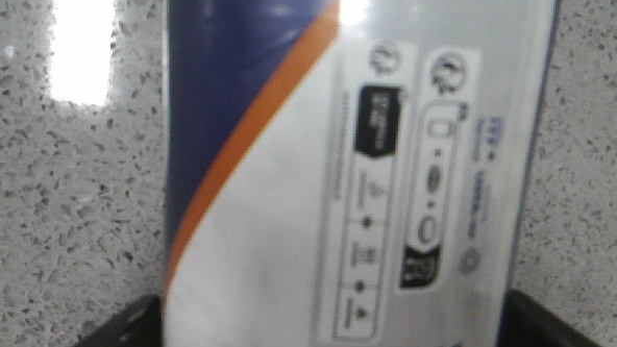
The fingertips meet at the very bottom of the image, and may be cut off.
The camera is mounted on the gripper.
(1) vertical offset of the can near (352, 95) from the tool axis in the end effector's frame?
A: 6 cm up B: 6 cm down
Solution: A
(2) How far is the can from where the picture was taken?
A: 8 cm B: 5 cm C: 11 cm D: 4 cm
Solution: A
